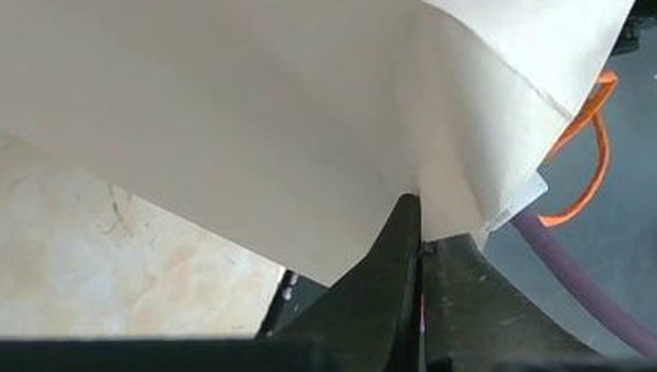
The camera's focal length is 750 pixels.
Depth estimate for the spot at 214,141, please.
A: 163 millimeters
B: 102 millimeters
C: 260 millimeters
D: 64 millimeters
A
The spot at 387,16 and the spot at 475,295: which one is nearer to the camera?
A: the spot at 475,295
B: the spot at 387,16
A
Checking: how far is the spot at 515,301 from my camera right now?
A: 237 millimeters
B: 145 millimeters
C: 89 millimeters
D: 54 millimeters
C
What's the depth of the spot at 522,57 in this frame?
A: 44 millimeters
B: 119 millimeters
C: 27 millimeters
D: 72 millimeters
B
